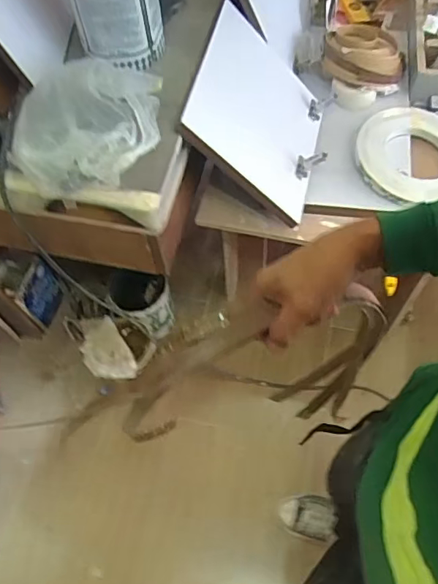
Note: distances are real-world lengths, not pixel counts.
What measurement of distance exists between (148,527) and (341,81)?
1.249m

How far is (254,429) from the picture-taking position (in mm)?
1431

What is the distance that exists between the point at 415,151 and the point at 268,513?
1.009m

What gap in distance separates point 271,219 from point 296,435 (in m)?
0.637

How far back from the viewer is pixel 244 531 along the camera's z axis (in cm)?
137.2

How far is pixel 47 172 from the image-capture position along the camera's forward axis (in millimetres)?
828

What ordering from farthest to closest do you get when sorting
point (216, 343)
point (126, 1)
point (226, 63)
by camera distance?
point (226, 63) > point (126, 1) > point (216, 343)

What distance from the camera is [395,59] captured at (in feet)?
3.949

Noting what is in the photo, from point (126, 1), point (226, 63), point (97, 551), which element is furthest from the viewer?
point (97, 551)

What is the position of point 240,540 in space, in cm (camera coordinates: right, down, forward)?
(6.0, 68.1, 136.5)

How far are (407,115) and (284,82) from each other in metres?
0.302

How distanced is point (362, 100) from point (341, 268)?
872 millimetres

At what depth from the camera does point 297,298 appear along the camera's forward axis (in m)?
0.488

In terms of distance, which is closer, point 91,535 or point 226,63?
point 226,63

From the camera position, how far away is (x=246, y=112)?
3.802 feet

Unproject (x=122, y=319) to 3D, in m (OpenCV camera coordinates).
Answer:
(-0.264, 0.075, 1.392)

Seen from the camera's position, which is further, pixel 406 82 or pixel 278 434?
pixel 278 434

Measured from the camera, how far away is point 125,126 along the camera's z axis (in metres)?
0.823

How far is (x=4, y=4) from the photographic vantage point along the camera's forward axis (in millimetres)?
1080

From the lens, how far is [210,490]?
1410mm

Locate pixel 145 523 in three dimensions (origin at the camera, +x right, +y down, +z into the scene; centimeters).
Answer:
(-20.0, 63.6, 137.6)

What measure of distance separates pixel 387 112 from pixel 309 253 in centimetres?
85.4

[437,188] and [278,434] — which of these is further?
[278,434]
